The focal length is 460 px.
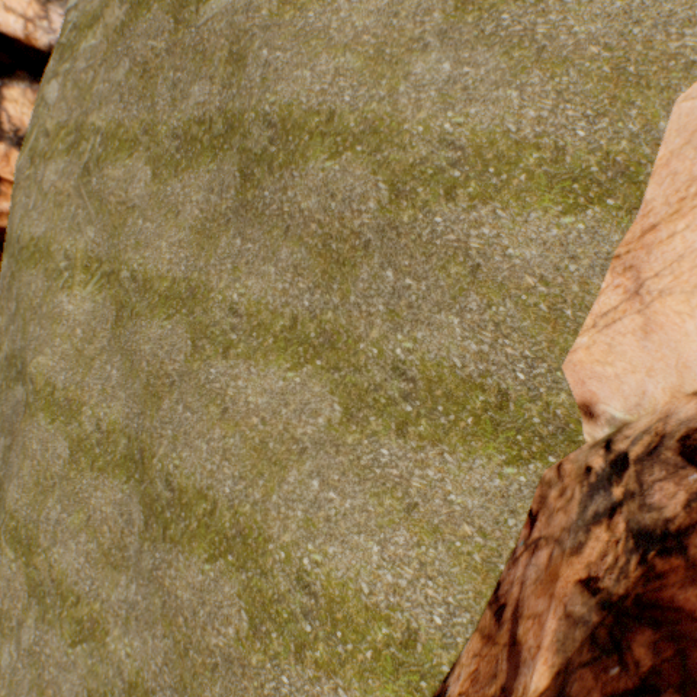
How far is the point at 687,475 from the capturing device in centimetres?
371

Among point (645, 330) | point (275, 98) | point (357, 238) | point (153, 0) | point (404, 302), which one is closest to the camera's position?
point (645, 330)

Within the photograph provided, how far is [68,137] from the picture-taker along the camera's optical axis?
1326 cm

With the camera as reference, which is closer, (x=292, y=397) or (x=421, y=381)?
(x=421, y=381)

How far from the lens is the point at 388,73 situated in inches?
287

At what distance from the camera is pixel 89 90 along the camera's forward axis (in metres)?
13.0

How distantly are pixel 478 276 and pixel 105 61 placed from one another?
39.3 feet

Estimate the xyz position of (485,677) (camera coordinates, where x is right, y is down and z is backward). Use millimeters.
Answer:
(1334, 3202, -4217)

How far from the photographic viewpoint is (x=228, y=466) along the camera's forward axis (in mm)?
6897

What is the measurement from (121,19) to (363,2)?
7.69 m

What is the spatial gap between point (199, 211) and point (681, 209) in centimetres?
785

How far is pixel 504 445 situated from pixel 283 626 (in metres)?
3.58

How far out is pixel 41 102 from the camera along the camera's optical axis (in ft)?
49.1

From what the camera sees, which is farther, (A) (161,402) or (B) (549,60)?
(A) (161,402)

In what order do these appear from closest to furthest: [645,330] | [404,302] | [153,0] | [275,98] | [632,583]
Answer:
[632,583], [645,330], [404,302], [275,98], [153,0]

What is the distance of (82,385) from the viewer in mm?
10399

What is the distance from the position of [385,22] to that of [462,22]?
130 cm

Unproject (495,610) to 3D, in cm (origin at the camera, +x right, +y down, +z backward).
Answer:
(161, 287, -479)

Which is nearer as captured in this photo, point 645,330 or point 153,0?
point 645,330

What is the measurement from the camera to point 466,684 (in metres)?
4.41

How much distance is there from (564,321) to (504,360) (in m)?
0.83

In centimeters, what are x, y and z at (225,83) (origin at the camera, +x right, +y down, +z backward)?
(-228, -492, -926)

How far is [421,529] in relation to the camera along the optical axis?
551 centimetres
